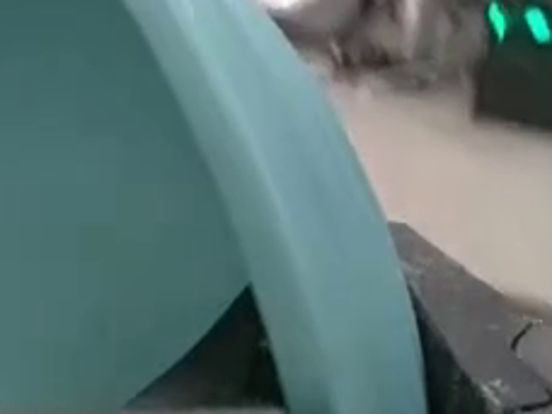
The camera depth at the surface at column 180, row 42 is 2.5 in.
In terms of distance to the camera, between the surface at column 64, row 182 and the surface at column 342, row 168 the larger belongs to the surface at column 64, row 182.
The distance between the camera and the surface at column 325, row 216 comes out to 2.8 in.
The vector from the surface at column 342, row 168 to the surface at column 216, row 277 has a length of 2.1 in.
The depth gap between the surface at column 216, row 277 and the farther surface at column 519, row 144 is 105.8 in.
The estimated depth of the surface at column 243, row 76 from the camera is 2.7 in.
